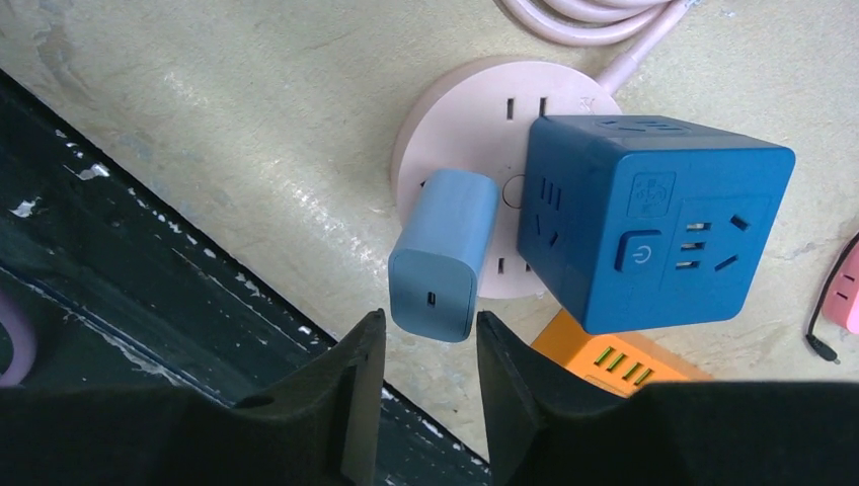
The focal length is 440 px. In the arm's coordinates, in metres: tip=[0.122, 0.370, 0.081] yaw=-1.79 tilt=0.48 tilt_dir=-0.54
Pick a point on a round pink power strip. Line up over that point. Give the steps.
Round pink power strip: at (475, 111)
Where the gripper would land: (432, 326)
Gap right in the picture ≈ 0.023 m
Gap up in the picture ≈ 0.067 m
Picture right, in the arm's axes = (cos(yaw), sin(yaw)) = (cos(-1.79), sin(-1.79)) = (-0.217, -0.976)
Picture up, in the arm's axes = (-sin(yaw), cos(yaw)) = (0.976, -0.217)
Move = gap right * picture right + gap up * picture up = 0.023 * (-0.217, -0.976) + 0.067 * (0.976, -0.217) = (0.060, -0.037) m
Goal = tip + move = (0.122, 0.370) + (0.060, -0.037) = (0.182, 0.333) m
Length of the move = sqrt(0.060^2 + (-0.037)^2) = 0.070 m
Already lined up (within 0.02 m)? 0.070 >= 0.02, so no
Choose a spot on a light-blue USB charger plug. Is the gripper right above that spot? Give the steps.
Light-blue USB charger plug: at (437, 257)
Where the gripper would land: (432, 326)
Gap right in the picture ≈ 0.001 m
Gap up in the picture ≈ 0.030 m
Picture right, in the arm's axes = (cos(yaw), sin(yaw)) = (cos(-1.79), sin(-1.79)) = (-0.217, -0.976)
Picture up, in the arm's axes = (-sin(yaw), cos(yaw)) = (0.976, -0.217)
Move = gap right * picture right + gap up * picture up = 0.001 * (-0.217, -0.976) + 0.030 * (0.976, -0.217) = (0.029, -0.007) m
Goal = tip + move = (0.122, 0.370) + (0.029, -0.007) = (0.151, 0.363) m
Length of the move = sqrt(0.029^2 + (-0.007)^2) = 0.030 m
Lined up (within 0.02 m)? 0.030 >= 0.02, so no
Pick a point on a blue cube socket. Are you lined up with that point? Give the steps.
Blue cube socket: at (654, 189)
Where the gripper would land: (432, 326)
Gap right in the picture ≈ 0.060 m
Gap up in the picture ≈ 0.049 m
Picture right, in the arm's axes = (cos(yaw), sin(yaw)) = (cos(-1.79), sin(-1.79)) = (-0.217, -0.976)
Picture up, in the arm's axes = (-sin(yaw), cos(yaw)) = (0.976, -0.217)
Move = gap right * picture right + gap up * picture up = 0.060 * (-0.217, -0.976) + 0.049 * (0.976, -0.217) = (0.035, -0.069) m
Goal = tip + move = (0.122, 0.370) + (0.035, -0.069) = (0.157, 0.301) m
Length of the move = sqrt(0.035^2 + (-0.069)^2) = 0.077 m
Lined up (within 0.02 m)? 0.077 >= 0.02, so no
